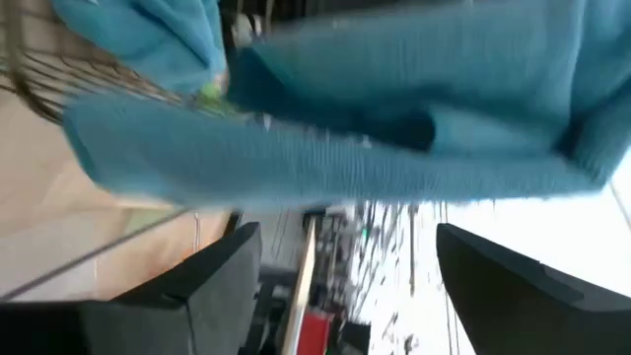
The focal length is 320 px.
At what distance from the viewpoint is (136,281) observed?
0.387 metres

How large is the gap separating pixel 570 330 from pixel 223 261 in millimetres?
70

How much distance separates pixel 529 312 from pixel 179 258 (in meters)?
0.503

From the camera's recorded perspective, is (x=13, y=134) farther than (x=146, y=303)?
Yes

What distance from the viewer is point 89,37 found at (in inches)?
9.53

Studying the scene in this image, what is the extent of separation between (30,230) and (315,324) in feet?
6.565

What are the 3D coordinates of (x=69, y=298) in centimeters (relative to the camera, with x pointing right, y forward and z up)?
(-22.9, 29.0, -10.9)

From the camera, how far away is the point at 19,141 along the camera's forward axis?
0.739 feet

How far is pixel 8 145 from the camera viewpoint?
0.218 m

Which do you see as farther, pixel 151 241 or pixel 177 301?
pixel 151 241

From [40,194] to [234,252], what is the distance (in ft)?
0.837

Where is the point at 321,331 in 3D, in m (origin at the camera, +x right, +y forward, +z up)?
(0.024, 1.996, -0.957)

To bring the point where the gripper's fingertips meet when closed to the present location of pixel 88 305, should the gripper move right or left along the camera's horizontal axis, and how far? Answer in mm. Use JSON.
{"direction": "left", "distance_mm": 39}

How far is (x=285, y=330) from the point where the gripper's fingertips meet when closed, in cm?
183.0

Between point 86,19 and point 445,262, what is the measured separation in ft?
0.938

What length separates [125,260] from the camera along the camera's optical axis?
0.361m

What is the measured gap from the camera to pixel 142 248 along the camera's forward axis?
0.389 m

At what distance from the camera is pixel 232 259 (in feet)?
0.266

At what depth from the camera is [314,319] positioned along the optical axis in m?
2.042

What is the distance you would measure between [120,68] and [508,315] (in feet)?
1.176

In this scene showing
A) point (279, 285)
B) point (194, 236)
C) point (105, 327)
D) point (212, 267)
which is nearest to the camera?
point (105, 327)

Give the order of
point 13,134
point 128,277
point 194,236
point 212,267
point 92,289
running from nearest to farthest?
point 212,267, point 13,134, point 92,289, point 128,277, point 194,236

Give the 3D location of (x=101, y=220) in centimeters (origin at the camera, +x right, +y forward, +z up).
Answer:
(-21.5, 31.3, -4.1)

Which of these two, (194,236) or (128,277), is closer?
(128,277)

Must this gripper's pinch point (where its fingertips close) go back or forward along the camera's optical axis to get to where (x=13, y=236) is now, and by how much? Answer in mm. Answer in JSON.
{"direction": "forward", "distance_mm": 122}

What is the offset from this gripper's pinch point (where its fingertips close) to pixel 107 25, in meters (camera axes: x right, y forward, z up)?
(-0.169, 0.129, 0.134)

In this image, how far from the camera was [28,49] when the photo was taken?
0.725ft
